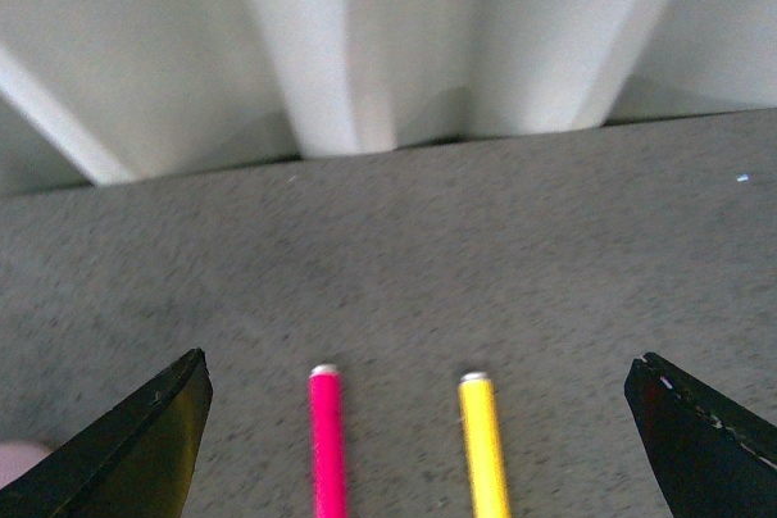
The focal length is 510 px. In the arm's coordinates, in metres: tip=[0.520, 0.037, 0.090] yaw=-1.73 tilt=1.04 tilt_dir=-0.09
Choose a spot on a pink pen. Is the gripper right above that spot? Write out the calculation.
Pink pen: at (325, 380)
Going straight down, the gripper lands at: (424, 474)
Error right in the image ≈ -0.052 m
Error up in the image ≈ 0.046 m
Image right, in the arm's axes = (cos(yaw), sin(yaw)) = (cos(-1.73), sin(-1.73)) = (-0.159, -0.987)
Image up, in the arm's axes = (-sin(yaw), cos(yaw)) = (0.987, -0.159)
Move = error right × image right + error up × image up = -0.052 × (-0.159, -0.987) + 0.046 × (0.987, -0.159) = (0.054, 0.044) m
Target = tip + move = (0.520, 0.037) + (0.054, 0.044) = (0.574, 0.081) m
Distance to move = √(0.054² + 0.044²) = 0.070 m
Lined up (within 0.02 m)? 0.070 ≥ 0.02, so no
